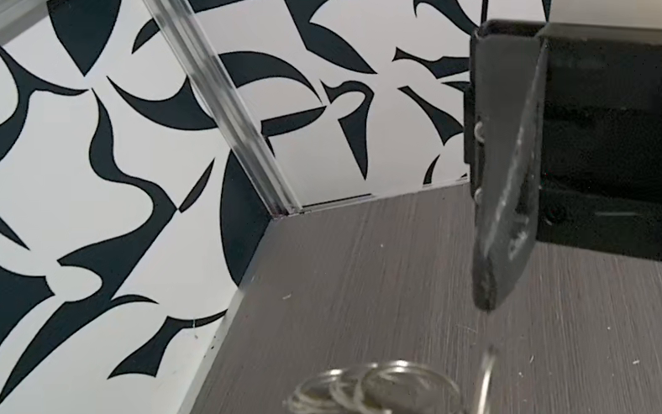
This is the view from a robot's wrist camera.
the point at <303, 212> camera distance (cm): 95.1
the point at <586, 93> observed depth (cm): 15.7
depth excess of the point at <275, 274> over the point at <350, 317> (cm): 12.7
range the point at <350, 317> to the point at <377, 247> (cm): 10.6
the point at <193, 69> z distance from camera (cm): 82.9
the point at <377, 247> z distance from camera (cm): 75.8
